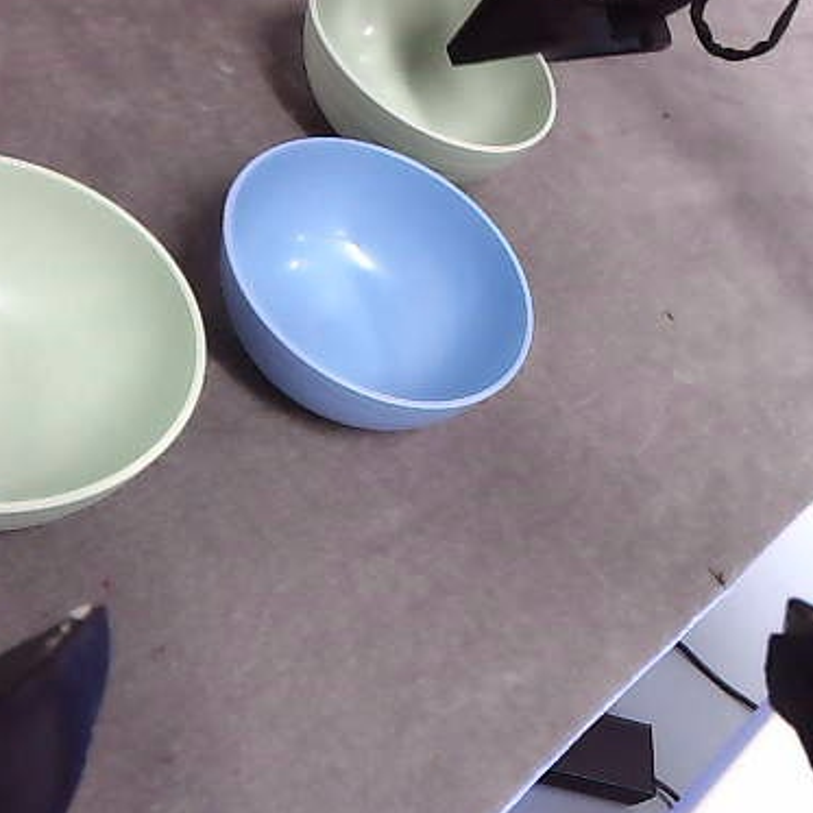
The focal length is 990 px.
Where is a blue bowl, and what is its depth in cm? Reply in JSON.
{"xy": [373, 288], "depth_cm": 46.0}
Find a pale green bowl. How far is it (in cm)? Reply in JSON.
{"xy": [382, 16], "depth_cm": 54.6}
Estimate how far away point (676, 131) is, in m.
0.677
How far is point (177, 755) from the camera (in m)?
0.325
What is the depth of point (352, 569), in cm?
39.0
